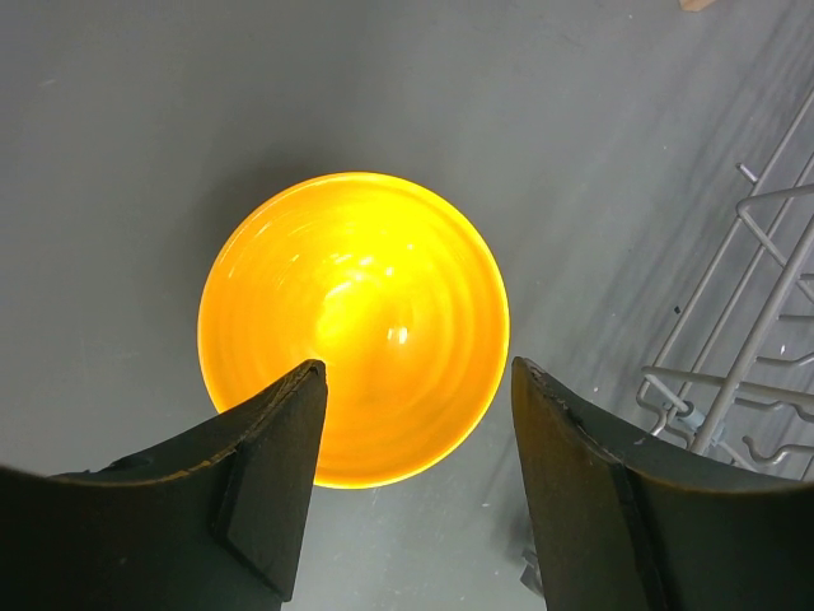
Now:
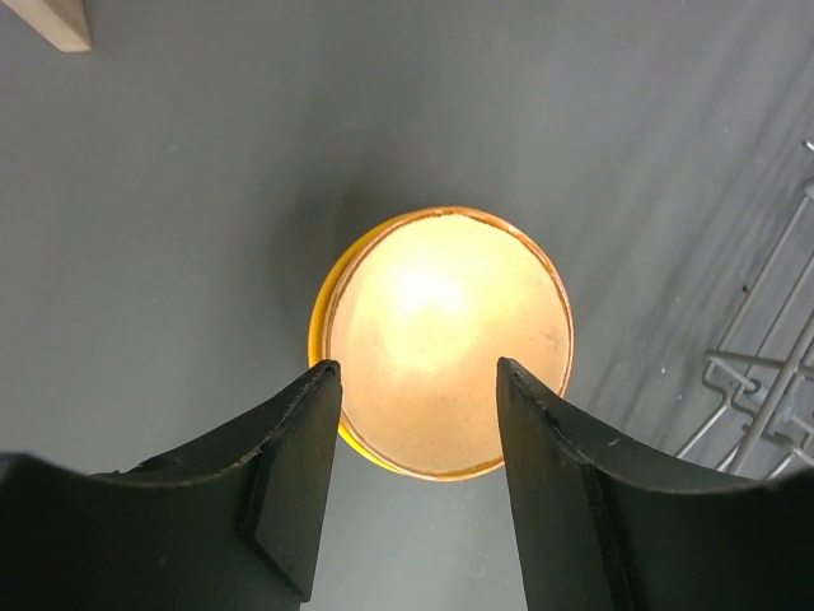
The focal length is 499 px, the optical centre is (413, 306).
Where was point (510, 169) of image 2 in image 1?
[449, 163]
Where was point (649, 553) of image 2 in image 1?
on the gripper
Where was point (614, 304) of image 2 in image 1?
[550, 315]
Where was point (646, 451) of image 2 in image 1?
on the gripper
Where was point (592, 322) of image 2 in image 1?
[526, 332]
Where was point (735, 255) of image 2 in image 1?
[671, 273]
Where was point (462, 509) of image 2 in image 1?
[376, 534]
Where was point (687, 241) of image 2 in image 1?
[625, 255]
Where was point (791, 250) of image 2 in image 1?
[722, 273]
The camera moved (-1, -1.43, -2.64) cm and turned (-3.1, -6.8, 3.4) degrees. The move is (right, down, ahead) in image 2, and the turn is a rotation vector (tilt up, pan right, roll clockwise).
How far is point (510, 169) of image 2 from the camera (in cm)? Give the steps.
In image 1: (449, 163)
Lens distortion: small
With the camera's turn undone = (449, 163) rotated by (3.1, 6.8, -3.4) degrees = (501, 127)
Disparity in y = 127 − 169 = -42 px
Pixels from centre = 127 − 306 = -179 px
Depth = (focal length × move down − pixels from centre × move ahead) ÷ disparity = (499 × (-1.43) − (-179) × (-2.64)) ÷ (-42) = (-713.57 − 472.56) ÷ (-42) = -1186.13 ÷ (-42) = 28.2 cm
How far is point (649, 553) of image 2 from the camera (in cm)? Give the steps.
In image 1: it moves with the camera, so can't triangulate
Depth ≈ 5.5 cm
